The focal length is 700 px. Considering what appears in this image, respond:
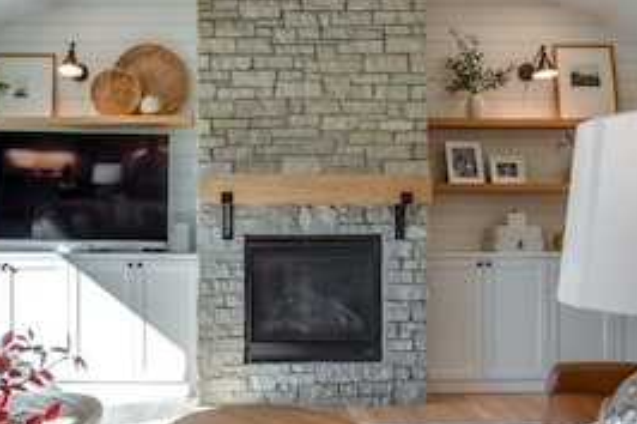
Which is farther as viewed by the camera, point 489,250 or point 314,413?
point 489,250

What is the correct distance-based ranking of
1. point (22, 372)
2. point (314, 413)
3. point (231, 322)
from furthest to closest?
point (231, 322) → point (314, 413) → point (22, 372)

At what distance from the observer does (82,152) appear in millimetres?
4910

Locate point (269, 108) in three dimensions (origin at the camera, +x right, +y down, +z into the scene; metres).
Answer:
(-0.35, -0.69, 4.67)

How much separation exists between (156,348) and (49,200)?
1331 mm

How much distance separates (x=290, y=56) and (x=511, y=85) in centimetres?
171

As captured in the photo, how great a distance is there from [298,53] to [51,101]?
187 cm

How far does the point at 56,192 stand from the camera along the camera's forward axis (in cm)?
486

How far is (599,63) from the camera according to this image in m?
5.38

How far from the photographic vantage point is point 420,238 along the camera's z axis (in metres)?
4.75

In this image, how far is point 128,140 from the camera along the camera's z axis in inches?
196

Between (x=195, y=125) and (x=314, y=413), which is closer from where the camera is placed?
(x=314, y=413)

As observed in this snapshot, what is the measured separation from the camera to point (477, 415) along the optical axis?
4.43 meters

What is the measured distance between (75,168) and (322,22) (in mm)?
2026

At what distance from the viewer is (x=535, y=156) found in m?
5.42

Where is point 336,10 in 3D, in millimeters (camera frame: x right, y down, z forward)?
(94, -1347, 4742)

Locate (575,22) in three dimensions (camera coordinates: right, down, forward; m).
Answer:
(1.85, -1.39, 5.41)

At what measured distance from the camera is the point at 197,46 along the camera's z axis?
4759 millimetres

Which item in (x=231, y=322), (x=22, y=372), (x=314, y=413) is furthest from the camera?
(x=231, y=322)

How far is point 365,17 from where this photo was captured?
4.77 metres

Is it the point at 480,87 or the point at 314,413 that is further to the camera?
the point at 480,87

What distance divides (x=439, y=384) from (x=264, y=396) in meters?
1.24

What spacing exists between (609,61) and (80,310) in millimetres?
4194
